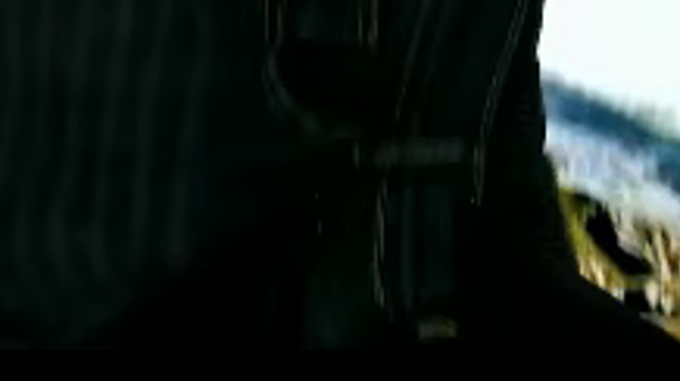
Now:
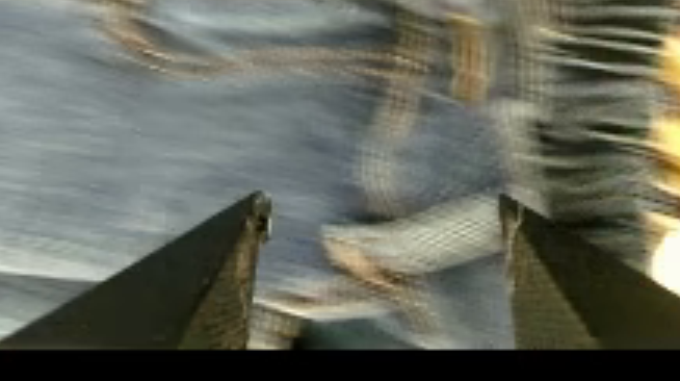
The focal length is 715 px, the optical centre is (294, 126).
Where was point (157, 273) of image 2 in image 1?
on the gripper
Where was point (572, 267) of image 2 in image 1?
on the gripper
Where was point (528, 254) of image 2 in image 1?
on the gripper
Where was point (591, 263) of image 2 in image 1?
on the gripper
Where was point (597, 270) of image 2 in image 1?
on the gripper
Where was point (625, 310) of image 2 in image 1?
on the gripper
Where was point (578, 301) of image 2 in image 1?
on the gripper
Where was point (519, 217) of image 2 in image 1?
on the gripper
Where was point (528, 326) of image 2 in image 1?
on the gripper
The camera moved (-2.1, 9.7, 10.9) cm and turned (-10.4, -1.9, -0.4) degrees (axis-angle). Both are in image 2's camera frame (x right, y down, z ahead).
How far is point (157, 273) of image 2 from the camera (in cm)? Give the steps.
Same point in image 1: it moves with the camera, so can't triangulate
Depth by eye ≈ 12.2 cm
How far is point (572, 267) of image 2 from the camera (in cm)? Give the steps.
Same point in image 1: it moves with the camera, so can't triangulate
Depth by eye ≈ 12.5 cm
